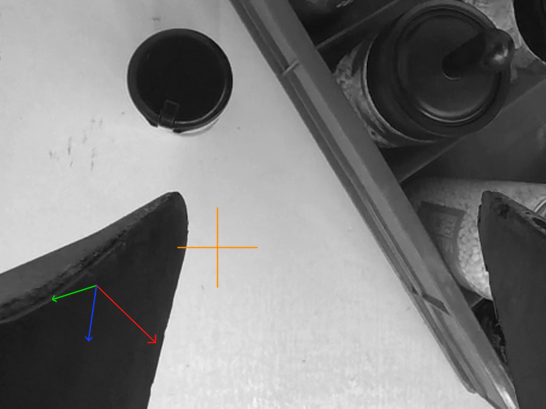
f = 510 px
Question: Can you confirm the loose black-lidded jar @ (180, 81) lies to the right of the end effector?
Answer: No

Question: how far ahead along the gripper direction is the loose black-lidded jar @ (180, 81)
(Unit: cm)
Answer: 6.8 centimeters ahead.

